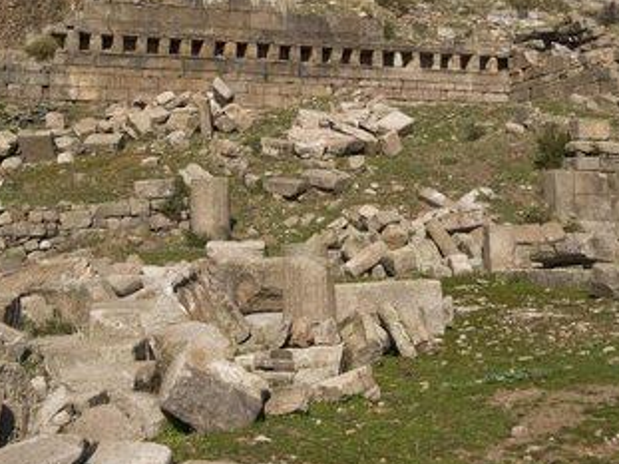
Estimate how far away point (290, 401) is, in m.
8.07
